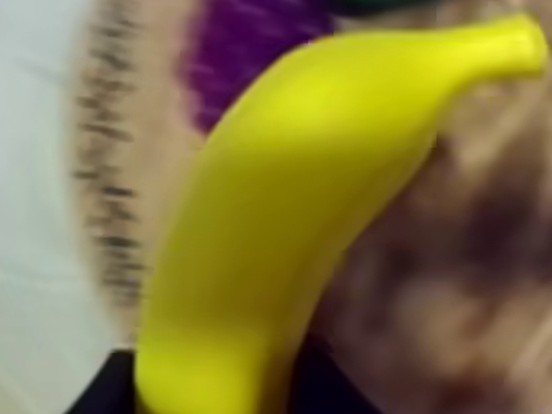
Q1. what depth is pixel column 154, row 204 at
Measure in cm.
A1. 30.3 centimeters

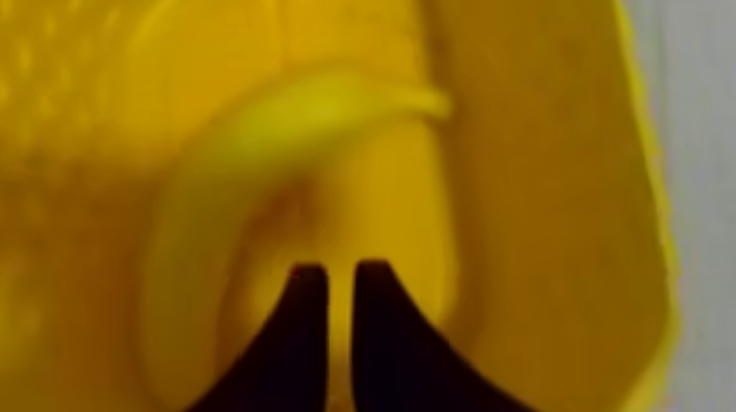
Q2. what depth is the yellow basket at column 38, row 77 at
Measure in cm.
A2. 22.3 centimeters

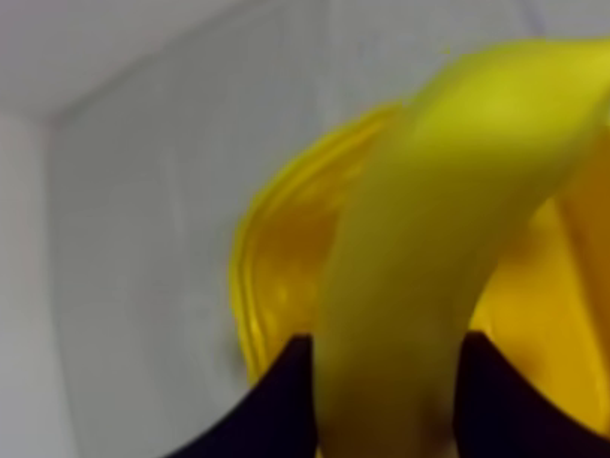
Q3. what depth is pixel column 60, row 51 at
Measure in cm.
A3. 46.9 centimeters

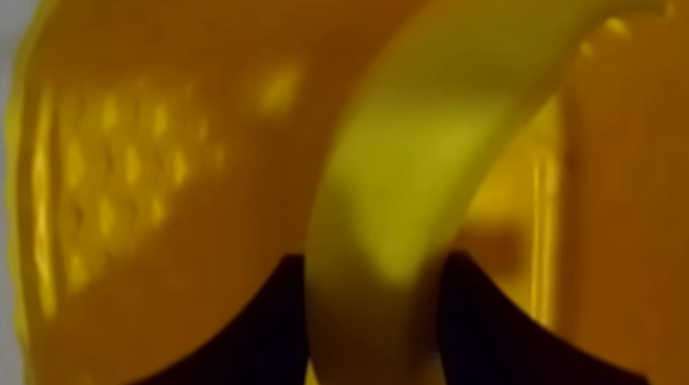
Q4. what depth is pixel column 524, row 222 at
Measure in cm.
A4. 20.4 centimeters

